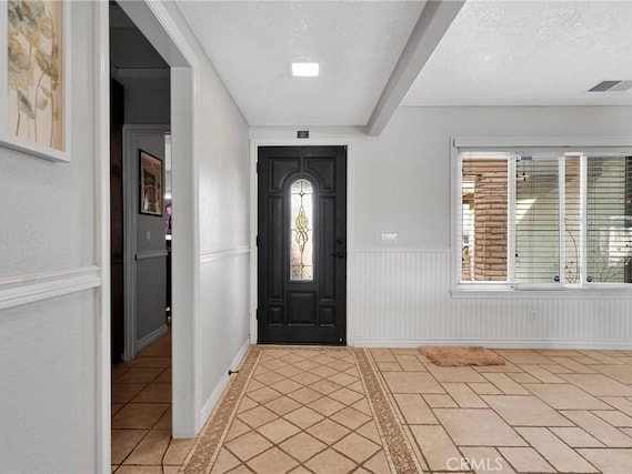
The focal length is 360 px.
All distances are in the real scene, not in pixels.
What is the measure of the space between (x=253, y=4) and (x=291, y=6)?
194 millimetres

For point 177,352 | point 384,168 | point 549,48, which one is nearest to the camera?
point 177,352

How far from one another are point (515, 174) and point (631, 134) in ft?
3.98

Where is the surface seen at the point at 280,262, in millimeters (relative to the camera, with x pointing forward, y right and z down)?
(3940, -393, 279)

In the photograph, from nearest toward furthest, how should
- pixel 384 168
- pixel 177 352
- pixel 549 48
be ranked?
pixel 177 352, pixel 549 48, pixel 384 168

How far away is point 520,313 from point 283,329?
2482 millimetres

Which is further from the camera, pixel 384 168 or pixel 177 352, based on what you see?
pixel 384 168

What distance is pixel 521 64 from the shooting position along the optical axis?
2.88m

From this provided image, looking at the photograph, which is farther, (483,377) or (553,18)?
(483,377)

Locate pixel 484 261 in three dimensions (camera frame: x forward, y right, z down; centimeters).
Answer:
(396, 180, 26)

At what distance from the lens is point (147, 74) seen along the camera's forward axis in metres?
3.28

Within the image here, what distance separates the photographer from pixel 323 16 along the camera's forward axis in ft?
6.37

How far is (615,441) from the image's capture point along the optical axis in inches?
84.2

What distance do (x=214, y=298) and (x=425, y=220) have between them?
2364 millimetres

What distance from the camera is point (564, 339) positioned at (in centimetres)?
386

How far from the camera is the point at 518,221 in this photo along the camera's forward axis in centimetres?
387

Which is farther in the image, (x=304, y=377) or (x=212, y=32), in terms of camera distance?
(x=304, y=377)

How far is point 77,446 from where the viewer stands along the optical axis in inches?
41.6

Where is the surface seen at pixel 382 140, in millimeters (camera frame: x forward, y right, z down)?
(3858, 698, -1020)

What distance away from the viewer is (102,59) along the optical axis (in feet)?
3.74

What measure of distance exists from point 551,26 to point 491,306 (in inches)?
101

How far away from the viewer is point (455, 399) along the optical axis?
104 inches

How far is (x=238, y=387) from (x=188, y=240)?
134 centimetres
